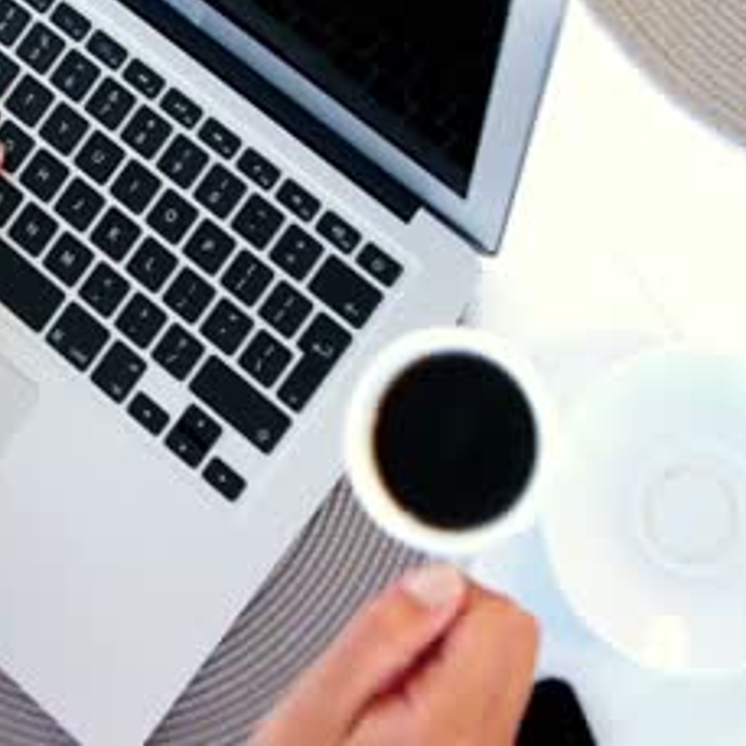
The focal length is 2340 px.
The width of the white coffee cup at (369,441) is 8.0 centimeters.
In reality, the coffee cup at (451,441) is 8.0 centimeters wide.
